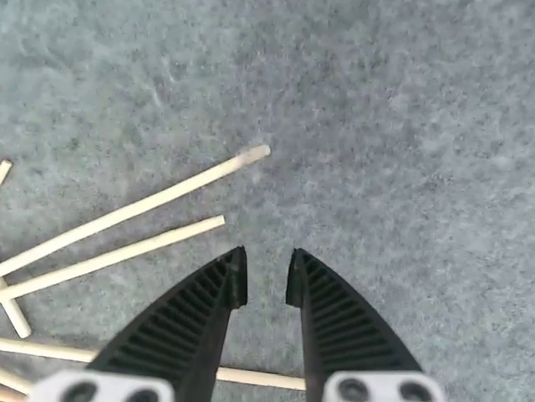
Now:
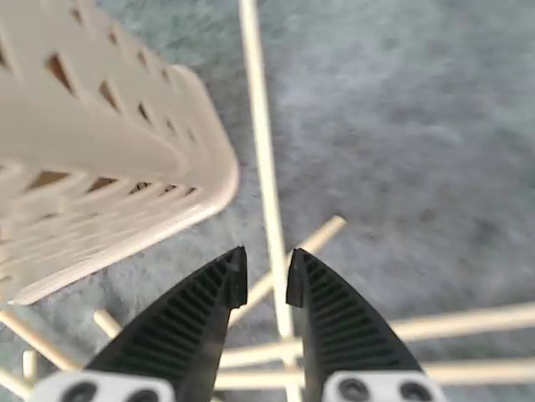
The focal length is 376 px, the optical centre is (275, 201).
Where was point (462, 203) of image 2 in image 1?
[95, 129]
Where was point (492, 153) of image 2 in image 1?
[105, 83]
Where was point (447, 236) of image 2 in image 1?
[92, 158]
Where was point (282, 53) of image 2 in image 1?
out of view
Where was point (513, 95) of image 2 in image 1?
[108, 30]
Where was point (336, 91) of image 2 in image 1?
out of view
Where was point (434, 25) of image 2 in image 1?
out of view
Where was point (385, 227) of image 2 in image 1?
[46, 161]
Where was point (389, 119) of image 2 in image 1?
[21, 67]
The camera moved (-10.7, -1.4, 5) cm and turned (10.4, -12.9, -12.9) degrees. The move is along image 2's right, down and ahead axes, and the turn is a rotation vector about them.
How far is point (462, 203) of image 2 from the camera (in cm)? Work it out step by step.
Same point in image 1: (95, 129)
Lens distortion: small
With the camera's turn undone = (95, 129) rotated by (-10.4, 12.9, 12.9) degrees = (204, 175)
Shift in x = 204 − 462 = -258 px
Pixels from centre = 204 − 275 = -71 px
Depth = (focal length × move right − pixels from centre × move ahead) ÷ shift = (376 × (-10.7) − (-71) × 5) ÷ (-258) = (-4023.2 − (-355)) ÷ (-258) = -3668.2 ÷ (-258) = 14.2 cm
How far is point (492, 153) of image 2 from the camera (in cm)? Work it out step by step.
Same point in image 1: (105, 83)
Lens distortion: small
With the camera's turn undone = (105, 83) rotated by (-10.4, 12.9, 12.9) degrees = (223, 137)
Shift in x = 223 − 492 = -269 px
Pixels from centre = 223 − 275 = -52 px
Depth = (focal length × move right − pixels from centre × move ahead) ÷ shift = (376 × (-10.7) − (-52) × 5) ÷ (-269) = (-4023.2 − (-260)) ÷ (-269) = -3763.2 ÷ (-269) = 14.0 cm
